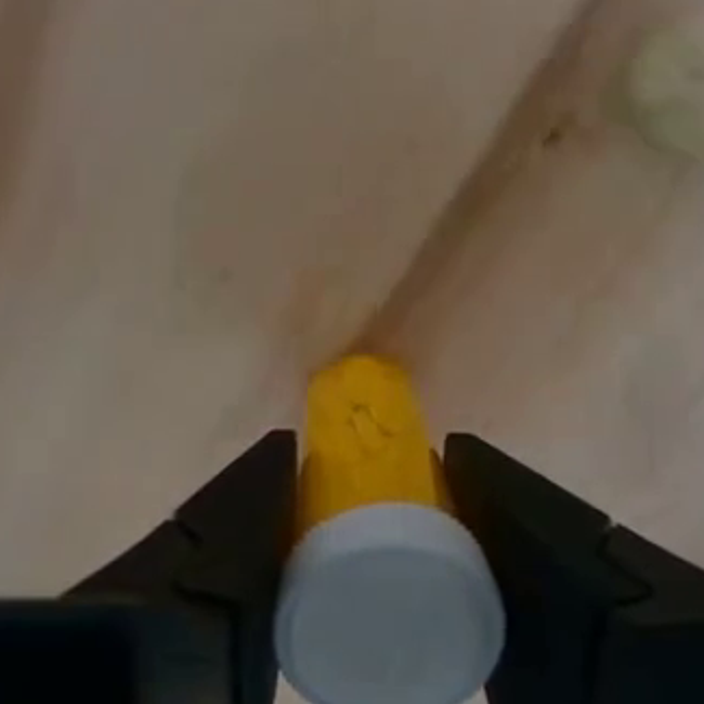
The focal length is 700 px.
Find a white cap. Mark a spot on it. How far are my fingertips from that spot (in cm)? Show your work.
Where the fingertips would meet: at (378, 472), depth ≈ 11.0 cm
White cap: at (390, 611), depth ≈ 7.5 cm
Forward = object depth − fingertip depth = 7.5 − 11.0 = -3.5 cm
Right of the fingertips ≈ -0.2 cm
Down from the fingertips ≈ 0.9 cm
Total distance = √(forward² + right² + down²) = √((-3.5)² + (-0.2)² + 0.9²) = 3.6 cm
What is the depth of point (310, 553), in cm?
7.5
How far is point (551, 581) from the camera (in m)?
0.068
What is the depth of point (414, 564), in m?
0.074
